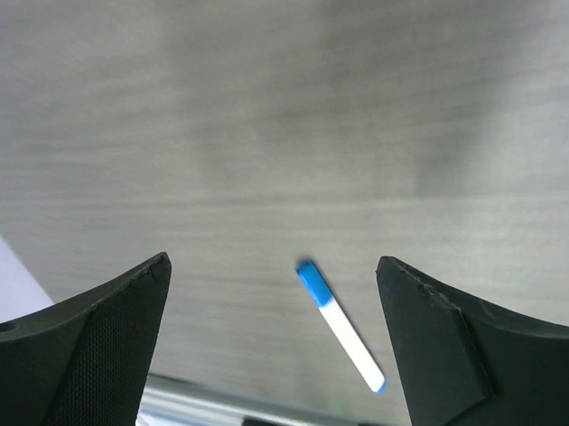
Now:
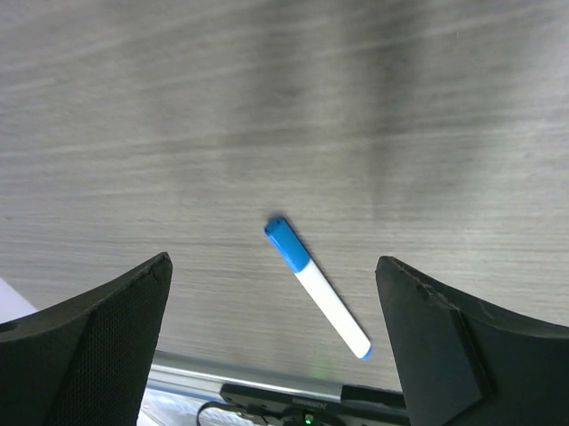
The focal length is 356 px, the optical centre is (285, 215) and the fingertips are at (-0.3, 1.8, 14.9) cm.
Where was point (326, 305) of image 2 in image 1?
[345, 339]
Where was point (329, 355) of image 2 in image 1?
[346, 389]
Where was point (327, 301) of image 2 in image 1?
[346, 336]
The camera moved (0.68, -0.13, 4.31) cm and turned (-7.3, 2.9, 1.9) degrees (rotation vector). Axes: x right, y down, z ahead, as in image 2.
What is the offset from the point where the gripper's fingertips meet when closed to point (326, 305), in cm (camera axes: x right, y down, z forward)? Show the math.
In image 1: (345, 339)
Lens distortion: small
Without the rotation = (345, 339) rotated by (7.3, -2.9, -1.9) degrees = (328, 288)
Parallax in y = 288 - 305 = -17 px
Pixels from centre = 288 - 215 = 73 px
Depth = (focal length * move down - pixels from centre * move ahead) / parallax = (356 * (-0.13) - 73 * 4.31) / (-17) = (-46.28 - 314.63) / (-17) = -360.91 / (-17) = 21.2 cm
Right of the camera = (x - centre x) * depth / focal length = (326 - 285) * 21.2 / 356 = 2.4 cm
Down from the camera = (y - centre y) * depth / focal length = (305 - 215) * 21.2 / 356 = 5.4 cm
From the fingertips = (right, down, depth) - fingertips = (2.4, 5.4, 21.2) - (-0.3, 1.8, 14.9) = (2.7, 3.6, 6.3) cm
Between the fingers? no
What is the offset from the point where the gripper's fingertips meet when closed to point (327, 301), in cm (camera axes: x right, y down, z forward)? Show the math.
In image 1: (346, 336)
Lens distortion: small
Without the rotation = (346, 336) rotated by (7.3, -2.9, -1.9) degrees = (329, 285)
Parallax in y = 285 - 301 = -16 px
Pixels from centre = 285 - 215 = 70 px
Depth = (focal length * move down - pixels from centre * move ahead) / parallax = (356 * (-0.13) - 70 * 4.31) / (-16) = (-46.28 - 301.7) / (-16) = -347.98 / (-16) = 21.7 cm
Right of the camera = (x - centre x) * depth / focal length = (327 - 285) * 21.7 / 356 = 2.6 cm
Down from the camera = (y - centre y) * depth / focal length = (301 - 215) * 21.7 / 356 = 5.2 cm
From the fingertips = (right, down, depth) - fingertips = (2.6, 5.2, 21.7) - (-0.3, 1.8, 14.9) = (2.9, 3.4, 6.8) cm
Between the fingers? no
